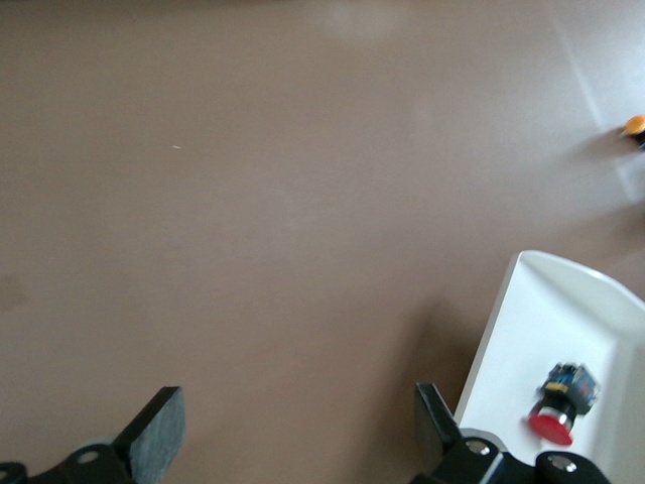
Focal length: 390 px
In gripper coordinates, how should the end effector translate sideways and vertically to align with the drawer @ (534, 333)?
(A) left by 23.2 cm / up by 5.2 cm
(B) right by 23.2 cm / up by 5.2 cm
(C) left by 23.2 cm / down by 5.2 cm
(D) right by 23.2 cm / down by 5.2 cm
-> D
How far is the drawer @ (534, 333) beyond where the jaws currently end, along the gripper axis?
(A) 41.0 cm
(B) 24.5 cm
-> B
